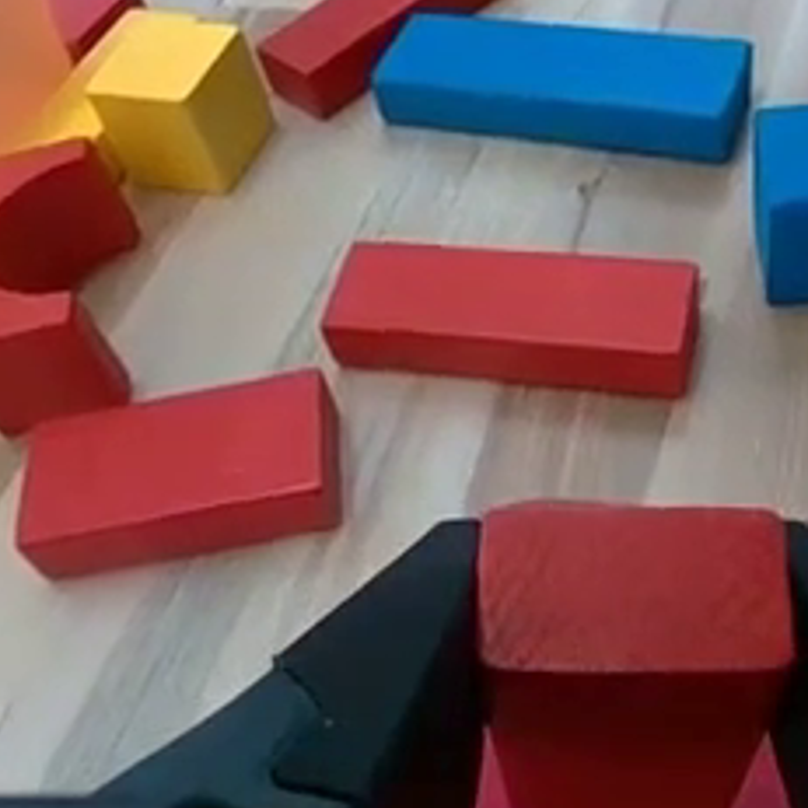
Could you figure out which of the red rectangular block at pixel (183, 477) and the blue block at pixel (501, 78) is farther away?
blue block
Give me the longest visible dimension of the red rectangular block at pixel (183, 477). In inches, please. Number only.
2.5
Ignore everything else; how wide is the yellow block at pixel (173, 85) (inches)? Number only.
1.7
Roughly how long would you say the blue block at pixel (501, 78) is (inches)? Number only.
3.6
